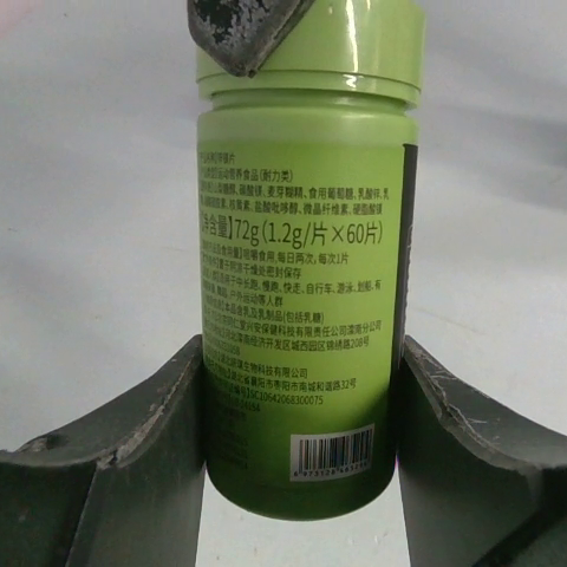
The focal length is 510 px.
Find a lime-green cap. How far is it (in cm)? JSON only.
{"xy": [351, 47], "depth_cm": 9.1}
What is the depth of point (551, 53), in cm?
46.6
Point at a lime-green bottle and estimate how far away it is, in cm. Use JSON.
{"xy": [306, 132], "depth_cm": 9.4}
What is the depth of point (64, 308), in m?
0.361
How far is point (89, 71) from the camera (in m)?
0.528
